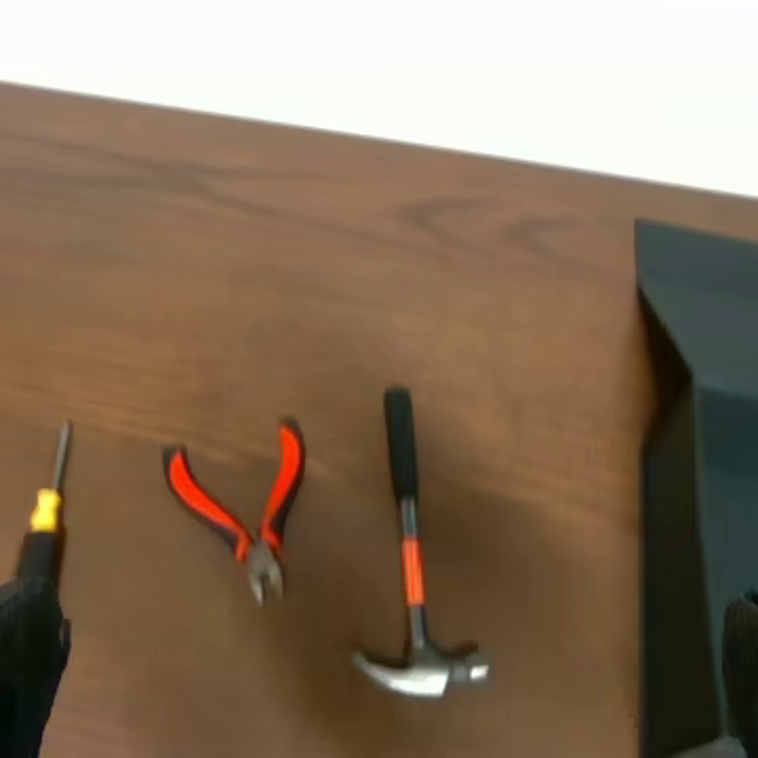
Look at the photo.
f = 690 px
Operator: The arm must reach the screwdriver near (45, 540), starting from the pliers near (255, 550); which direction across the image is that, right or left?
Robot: Left
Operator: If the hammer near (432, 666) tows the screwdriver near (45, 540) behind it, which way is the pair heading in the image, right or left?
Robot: Right
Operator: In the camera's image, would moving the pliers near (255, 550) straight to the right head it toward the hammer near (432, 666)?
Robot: Yes
